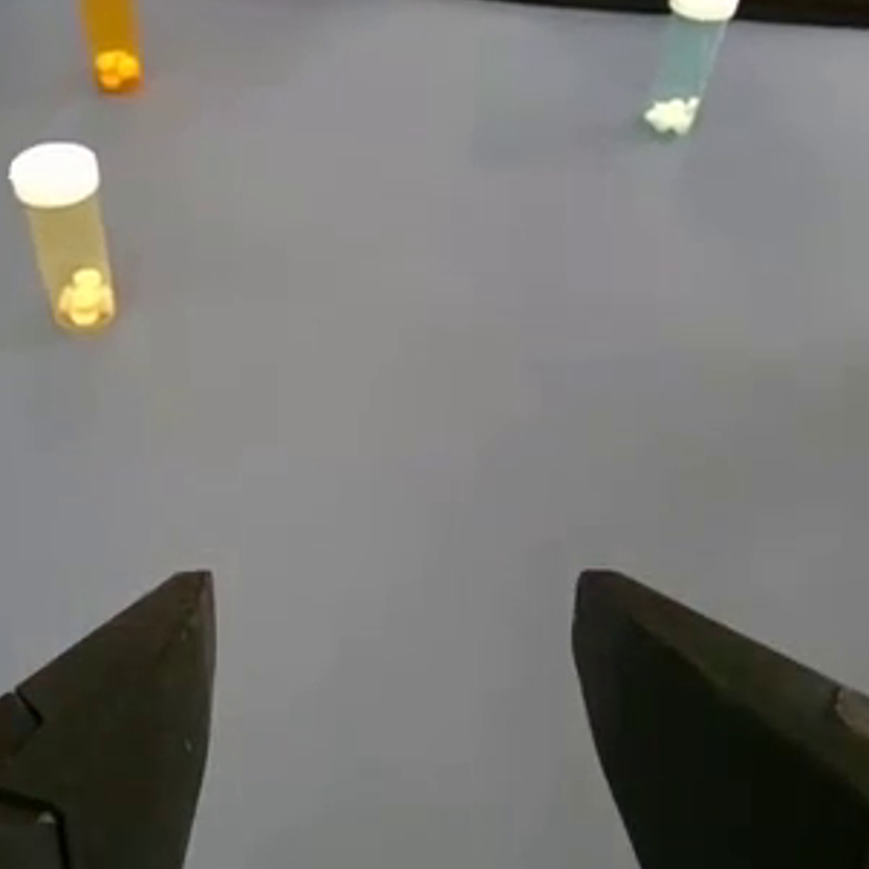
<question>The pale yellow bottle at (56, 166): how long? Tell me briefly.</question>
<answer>I make the pale yellow bottle at (56, 166) about 6.4 cm.</answer>
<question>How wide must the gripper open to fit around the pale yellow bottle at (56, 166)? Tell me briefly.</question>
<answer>I'd say 2.3 cm.</answer>
